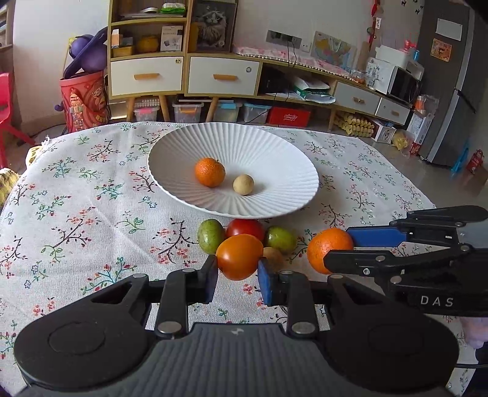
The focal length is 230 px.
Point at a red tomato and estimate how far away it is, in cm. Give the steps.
Location: (239, 254)
Edges: (227, 238), (252, 272)
Size in the image = √((252 − 227)² + (272 − 238)²) = 42 px
Physical size ≈ 2.8 cm
Distance = focal length × physical size / size in the image = 230 × 2.8 / 42 = 15.3 cm
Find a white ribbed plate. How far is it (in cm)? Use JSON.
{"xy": [283, 174], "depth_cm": 28.9}
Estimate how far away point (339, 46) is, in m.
1.209
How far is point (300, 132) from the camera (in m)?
0.478
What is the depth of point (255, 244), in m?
0.149
